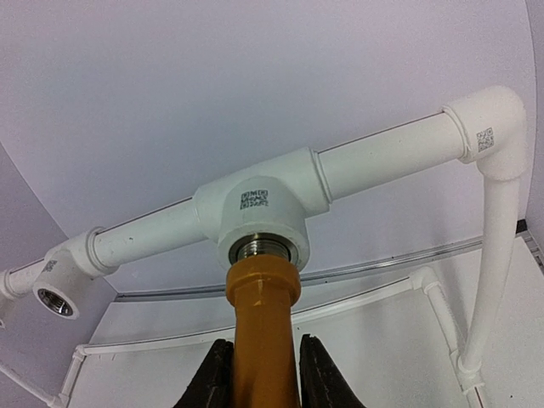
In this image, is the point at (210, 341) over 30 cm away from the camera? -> Yes
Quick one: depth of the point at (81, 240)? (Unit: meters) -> 0.165 m
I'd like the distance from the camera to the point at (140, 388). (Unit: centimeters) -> 51.0 cm
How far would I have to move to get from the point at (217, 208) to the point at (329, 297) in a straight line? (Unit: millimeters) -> 472 mm
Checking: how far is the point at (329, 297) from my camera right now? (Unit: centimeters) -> 54.6 cm
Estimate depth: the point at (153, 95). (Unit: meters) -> 0.448 m
